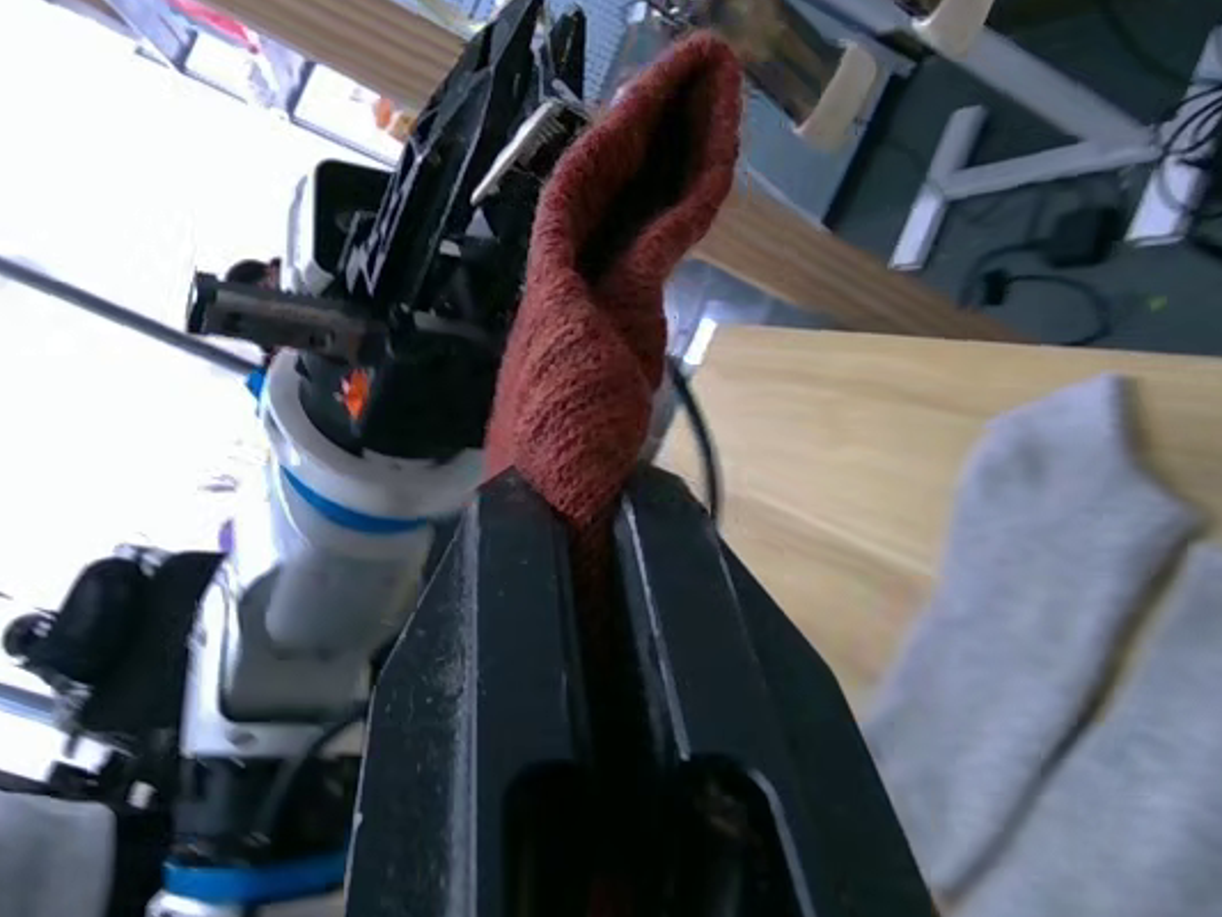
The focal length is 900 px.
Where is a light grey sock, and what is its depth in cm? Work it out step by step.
Position in the image: (1064, 530)
Edge pixels: (939, 583), (1100, 679)
Span in pixels = √((1100 − 939)² + (679 − 583)²) = 187 px
Real span ≈ 7.0 cm
Distance = focal length × real span ÷ span in pixels = 900 × 7.0 ÷ 187 = 33.7 cm
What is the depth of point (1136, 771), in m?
0.26
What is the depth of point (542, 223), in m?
0.10
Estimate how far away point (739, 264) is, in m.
0.57
